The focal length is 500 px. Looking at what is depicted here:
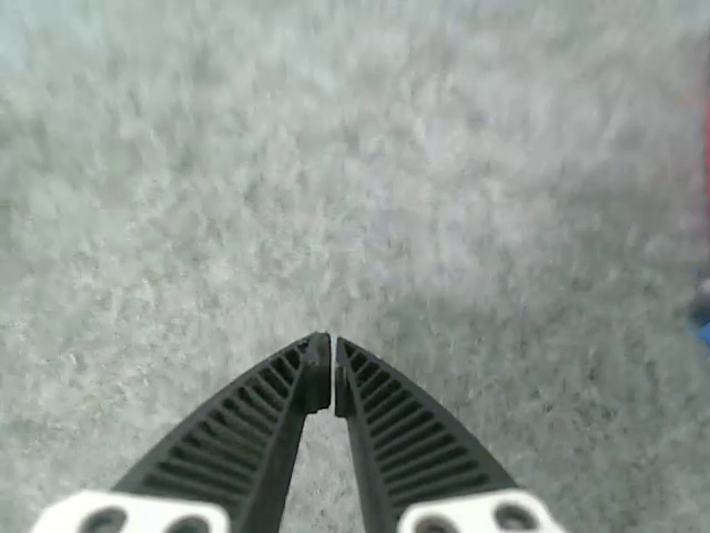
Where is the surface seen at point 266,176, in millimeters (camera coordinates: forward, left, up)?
(191, 38, 35)

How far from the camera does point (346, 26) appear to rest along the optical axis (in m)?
0.21

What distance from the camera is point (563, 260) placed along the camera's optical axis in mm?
179

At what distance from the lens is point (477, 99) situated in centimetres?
19.8

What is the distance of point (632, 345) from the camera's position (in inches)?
6.72

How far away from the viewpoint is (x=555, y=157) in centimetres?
19.0

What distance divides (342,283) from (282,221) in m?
0.03

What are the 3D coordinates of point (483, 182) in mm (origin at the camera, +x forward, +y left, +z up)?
(188, -44, 32)

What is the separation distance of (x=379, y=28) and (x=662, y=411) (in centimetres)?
17.8

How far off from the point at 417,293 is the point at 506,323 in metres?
0.03

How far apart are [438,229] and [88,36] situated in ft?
0.55

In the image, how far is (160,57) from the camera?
8.14 inches

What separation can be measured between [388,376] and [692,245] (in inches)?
5.23

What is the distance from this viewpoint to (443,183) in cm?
18.9

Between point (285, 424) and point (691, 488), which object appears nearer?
point (285, 424)

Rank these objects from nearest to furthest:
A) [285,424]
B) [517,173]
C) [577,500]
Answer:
[285,424], [577,500], [517,173]

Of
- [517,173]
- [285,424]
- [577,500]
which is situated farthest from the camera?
[517,173]

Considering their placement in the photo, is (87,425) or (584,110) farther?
(584,110)

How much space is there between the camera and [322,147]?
7.64 inches

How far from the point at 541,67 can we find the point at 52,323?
0.684 ft

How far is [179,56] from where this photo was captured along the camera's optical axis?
20.7cm

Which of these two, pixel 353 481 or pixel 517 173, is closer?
pixel 353 481

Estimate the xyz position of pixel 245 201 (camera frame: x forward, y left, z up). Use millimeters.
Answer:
(189, 45, 25)
